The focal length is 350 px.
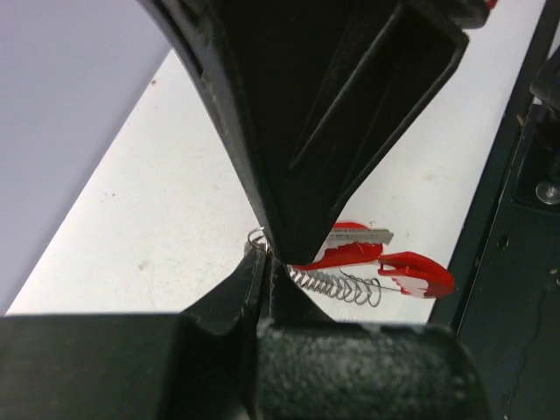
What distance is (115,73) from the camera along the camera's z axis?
0.718 meters

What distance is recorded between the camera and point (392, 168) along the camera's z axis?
0.492 metres

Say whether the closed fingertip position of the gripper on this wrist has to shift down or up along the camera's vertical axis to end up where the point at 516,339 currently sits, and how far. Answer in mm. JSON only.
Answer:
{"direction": "down", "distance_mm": 118}

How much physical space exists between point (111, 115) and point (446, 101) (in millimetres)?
653

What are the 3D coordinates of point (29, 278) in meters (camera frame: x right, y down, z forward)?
(-0.499, 0.130, 0.682)

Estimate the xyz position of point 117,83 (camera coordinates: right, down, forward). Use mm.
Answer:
(-342, -278, 728)

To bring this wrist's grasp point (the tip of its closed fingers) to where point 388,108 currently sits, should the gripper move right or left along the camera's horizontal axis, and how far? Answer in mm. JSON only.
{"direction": "right", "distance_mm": 34}

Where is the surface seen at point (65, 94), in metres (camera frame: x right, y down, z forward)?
(-0.406, -0.228, 0.648)

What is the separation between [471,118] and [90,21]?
69.1 centimetres

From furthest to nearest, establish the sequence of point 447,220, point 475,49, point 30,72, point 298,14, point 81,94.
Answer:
point 81,94, point 30,72, point 475,49, point 447,220, point 298,14

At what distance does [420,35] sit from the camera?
0.077 meters

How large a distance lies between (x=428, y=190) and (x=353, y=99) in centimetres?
41.8

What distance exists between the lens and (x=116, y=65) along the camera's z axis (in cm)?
71.5

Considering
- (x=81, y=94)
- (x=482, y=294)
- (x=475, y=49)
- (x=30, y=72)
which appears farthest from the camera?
(x=81, y=94)

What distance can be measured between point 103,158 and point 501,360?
2.535 ft

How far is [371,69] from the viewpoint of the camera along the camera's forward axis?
0.269 ft

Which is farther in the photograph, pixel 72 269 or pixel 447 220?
pixel 72 269

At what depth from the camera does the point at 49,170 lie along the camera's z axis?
0.664 metres

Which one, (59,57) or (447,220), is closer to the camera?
(447,220)

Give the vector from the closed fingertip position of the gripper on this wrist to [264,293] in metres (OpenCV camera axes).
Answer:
(0.001, 0.004, -0.056)

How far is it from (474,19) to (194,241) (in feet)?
1.760

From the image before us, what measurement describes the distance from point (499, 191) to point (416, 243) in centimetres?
12.3

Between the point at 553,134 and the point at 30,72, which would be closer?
the point at 553,134

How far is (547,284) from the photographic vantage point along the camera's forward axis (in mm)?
375

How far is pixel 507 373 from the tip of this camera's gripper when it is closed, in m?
0.358

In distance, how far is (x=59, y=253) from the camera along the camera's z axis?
677 millimetres

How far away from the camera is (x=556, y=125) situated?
390 millimetres
